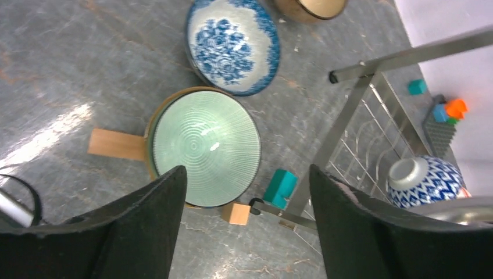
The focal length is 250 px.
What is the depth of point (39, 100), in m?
0.229
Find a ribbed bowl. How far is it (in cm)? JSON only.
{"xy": [204, 138], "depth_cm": 28.5}
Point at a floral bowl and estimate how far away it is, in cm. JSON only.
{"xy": [233, 49], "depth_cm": 32.3}
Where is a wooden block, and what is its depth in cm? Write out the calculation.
Position in the image: (235, 214)
Edges: (222, 211), (248, 216)
Apparent size = sqrt((248 - 222)^2 + (216 - 211)^2) = 26 px
Actual size: about 3.3 cm
Distance from the camera = focal length * actual size / apparent size = 250 * 3.3 / 26 = 31.7 cm
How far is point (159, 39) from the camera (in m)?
0.285
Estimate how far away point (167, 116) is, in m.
0.229
